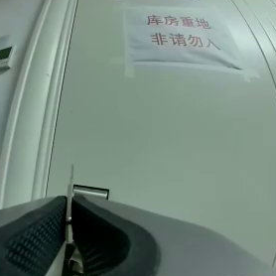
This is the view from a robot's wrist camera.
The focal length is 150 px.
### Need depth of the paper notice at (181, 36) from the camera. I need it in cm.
36.4cm

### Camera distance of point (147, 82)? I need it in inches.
12.9in

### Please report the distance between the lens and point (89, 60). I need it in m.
0.325m

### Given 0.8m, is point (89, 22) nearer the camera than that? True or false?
True

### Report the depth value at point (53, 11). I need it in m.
0.328m

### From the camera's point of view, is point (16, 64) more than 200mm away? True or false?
True

